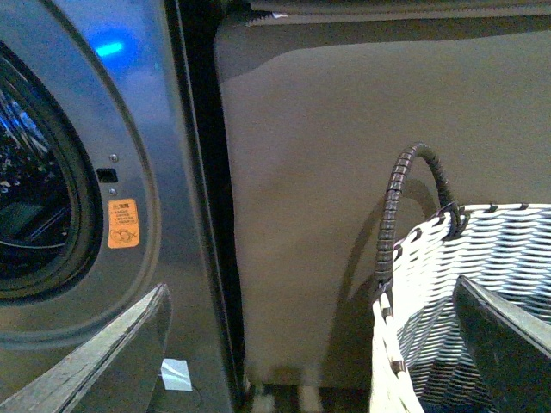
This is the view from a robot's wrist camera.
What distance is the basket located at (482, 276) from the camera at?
Its depth is about 39.1 centimeters.
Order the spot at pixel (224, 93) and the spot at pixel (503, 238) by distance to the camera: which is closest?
That's the spot at pixel (224, 93).
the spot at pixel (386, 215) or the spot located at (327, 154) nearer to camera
Looks like the spot at pixel (386, 215).
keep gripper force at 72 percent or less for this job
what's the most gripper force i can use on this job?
72 percent
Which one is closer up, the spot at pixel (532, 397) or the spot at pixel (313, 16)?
It's the spot at pixel (532, 397).
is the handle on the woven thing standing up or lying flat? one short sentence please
the handle is standing up in an arch.
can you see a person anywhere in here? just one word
no
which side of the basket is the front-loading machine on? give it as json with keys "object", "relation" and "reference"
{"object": "front-loading machine", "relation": "left of", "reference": "basket"}
